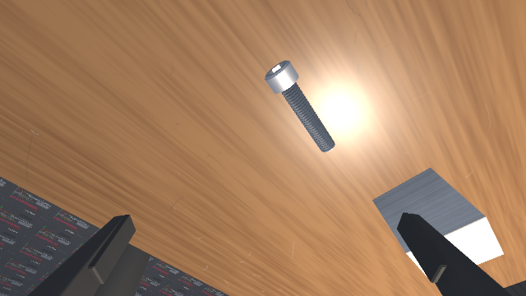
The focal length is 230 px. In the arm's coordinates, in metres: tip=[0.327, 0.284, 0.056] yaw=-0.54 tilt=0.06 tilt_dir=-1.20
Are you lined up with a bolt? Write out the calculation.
Bolt: pixel (298, 103)
Spot straight below the gripper: (259, 126)
Offset right in the picture ~ 0.025 m
Offset up in the picture ~ 0.023 m
Picture right, in the arm's axes = (cos(yaw), sin(yaw)) = (cos(-0.54), sin(-0.54)) = (0.858, -0.514)
Picture up, in the arm's axes = (-sin(yaw), cos(yaw)) = (0.514, 0.858)
Move = offset right * picture right + offset up * picture up = 0.025 * (0.858, -0.514) + 0.023 * (0.514, 0.858) = (0.033, 0.007) m
Goal = tip + move = (0.327, 0.284) + (0.033, 0.007) = (0.360, 0.291) m
Distance to move = sqrt(0.033**2 + 0.007**2) = 0.034 m
Lined up (within 0.02 m)? 0.034 >= 0.02, so no
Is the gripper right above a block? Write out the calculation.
Block: pixel (440, 215)
Spot straight below the gripper: (259, 126)
Offset right in the picture ~ 0.131 m
Offset up in the picture ~ -0.058 m
Picture right, in the arm's axes = (cos(yaw), sin(yaw)) = (cos(-0.54), sin(-0.54)) = (0.858, -0.514)
Picture up, in the arm's axes = (-sin(yaw), cos(yaw)) = (0.514, 0.858)
Move = offset right * picture right + offset up * picture up = 0.131 * (0.858, -0.514) + (-0.058) * (0.514, 0.858) = (0.083, -0.117) m
Goal = tip + move = (0.327, 0.284) + (0.083, -0.117) = (0.410, 0.167) m
Distance to move = sqrt(0.083**2 + (-0.117)**2) = 0.143 m
Lined up (within 0.02 m)? 0.143 >= 0.02, so no
